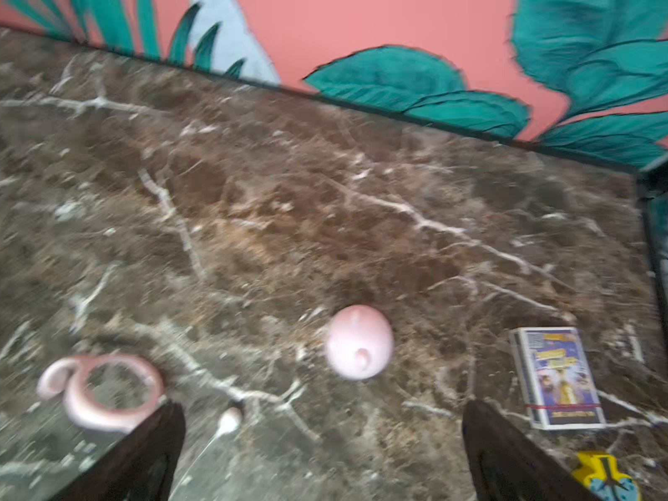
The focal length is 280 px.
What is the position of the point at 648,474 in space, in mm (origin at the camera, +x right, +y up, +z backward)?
(302, -201, -283)

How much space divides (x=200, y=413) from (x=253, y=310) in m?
0.10

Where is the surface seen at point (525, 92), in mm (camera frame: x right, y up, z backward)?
(256, 197, -398)

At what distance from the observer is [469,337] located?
1.030 feet

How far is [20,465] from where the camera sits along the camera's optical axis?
23.1 centimetres

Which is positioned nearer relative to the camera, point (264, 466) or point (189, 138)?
point (264, 466)

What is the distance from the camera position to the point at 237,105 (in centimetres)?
40.1

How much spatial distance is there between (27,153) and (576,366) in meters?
0.68

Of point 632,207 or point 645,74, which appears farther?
point 632,207

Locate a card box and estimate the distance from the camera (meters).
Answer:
(558, 377), 0.289 meters

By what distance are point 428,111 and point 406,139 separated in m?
0.08

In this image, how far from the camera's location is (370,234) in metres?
0.35

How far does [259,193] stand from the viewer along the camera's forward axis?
0.35 metres

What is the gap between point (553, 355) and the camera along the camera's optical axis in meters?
0.30

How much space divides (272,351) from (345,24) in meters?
0.39

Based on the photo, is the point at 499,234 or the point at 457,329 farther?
the point at 499,234

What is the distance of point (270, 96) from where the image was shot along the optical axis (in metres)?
0.41

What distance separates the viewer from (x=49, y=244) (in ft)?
0.99
